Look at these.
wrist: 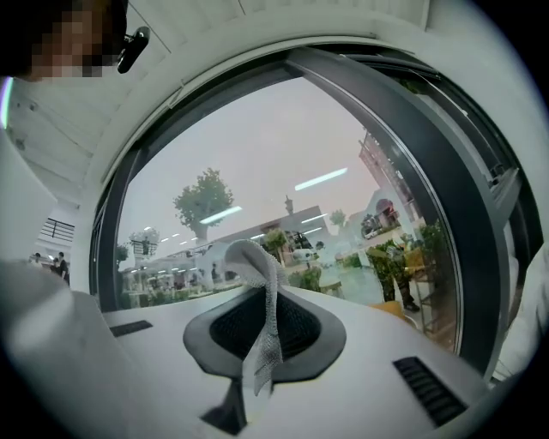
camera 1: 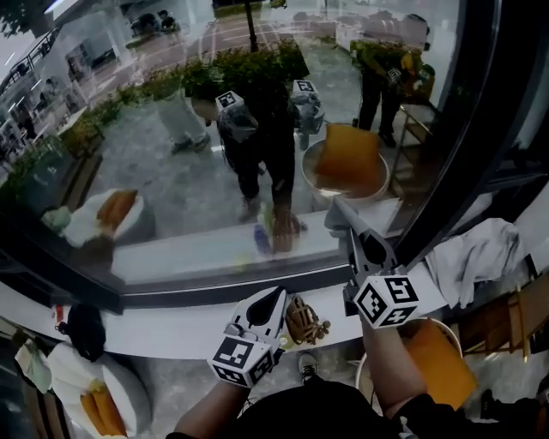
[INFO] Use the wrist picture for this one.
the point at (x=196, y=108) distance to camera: 83.3 cm
